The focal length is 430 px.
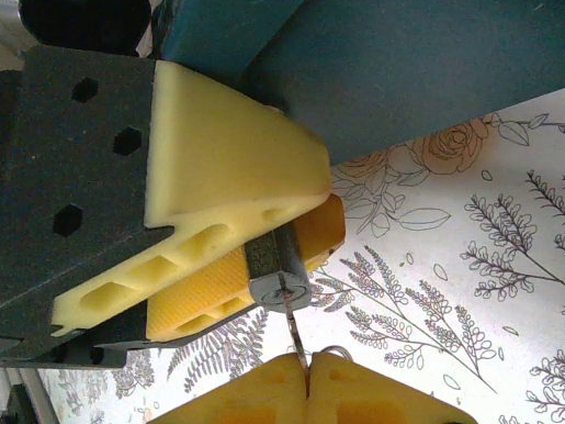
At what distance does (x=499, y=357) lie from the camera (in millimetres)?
131

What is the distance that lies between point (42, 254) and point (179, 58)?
0.04m

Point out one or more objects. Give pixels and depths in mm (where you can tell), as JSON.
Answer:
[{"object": "key", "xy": [295, 335]}, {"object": "padlock", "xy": [277, 271], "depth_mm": 90}]

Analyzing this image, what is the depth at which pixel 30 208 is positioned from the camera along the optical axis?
0.08 meters

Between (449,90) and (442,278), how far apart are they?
0.276ft

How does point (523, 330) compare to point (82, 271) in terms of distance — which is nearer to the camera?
point (82, 271)

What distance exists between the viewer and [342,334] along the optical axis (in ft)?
0.58

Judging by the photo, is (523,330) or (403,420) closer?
(403,420)

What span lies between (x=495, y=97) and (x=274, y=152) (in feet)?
0.15

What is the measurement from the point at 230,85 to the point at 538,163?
101mm

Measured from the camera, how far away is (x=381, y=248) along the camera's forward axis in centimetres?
16.9

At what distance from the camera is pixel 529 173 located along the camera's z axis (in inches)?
5.21

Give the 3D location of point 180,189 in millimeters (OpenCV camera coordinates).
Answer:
(-18, -4, 75)

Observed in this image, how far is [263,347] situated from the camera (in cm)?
21.0

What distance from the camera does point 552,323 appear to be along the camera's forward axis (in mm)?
122

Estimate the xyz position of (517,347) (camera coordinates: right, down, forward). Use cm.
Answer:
(7.2, 4.2, 12.8)

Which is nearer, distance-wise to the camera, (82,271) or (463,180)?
(82,271)

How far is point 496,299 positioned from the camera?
13.4 cm
